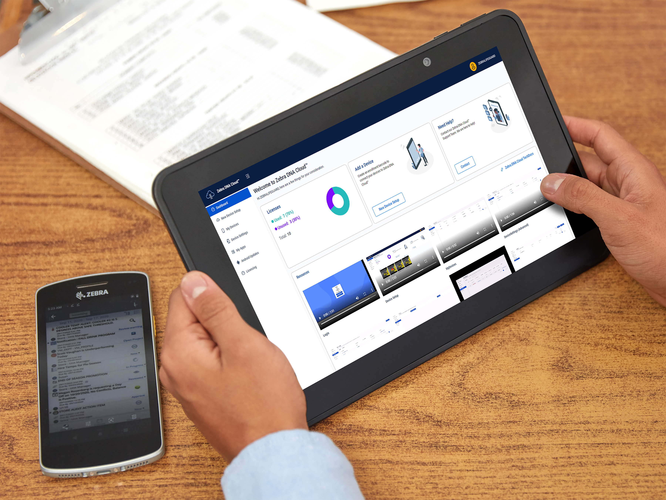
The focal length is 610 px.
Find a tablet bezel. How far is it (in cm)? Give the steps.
Pixel: (346, 106)
Edge pixels: (183, 260), (569, 140)
Apparent size = √((569 - 183)² + (260 - 140)²) = 404 px
True size ≈ 26.3 cm
Depth = focal length · true size / apparent size = 610 · 26.3 / 404 = 39.7 cm
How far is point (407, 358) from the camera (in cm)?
40.6
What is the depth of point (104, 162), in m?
0.461
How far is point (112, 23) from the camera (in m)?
0.526
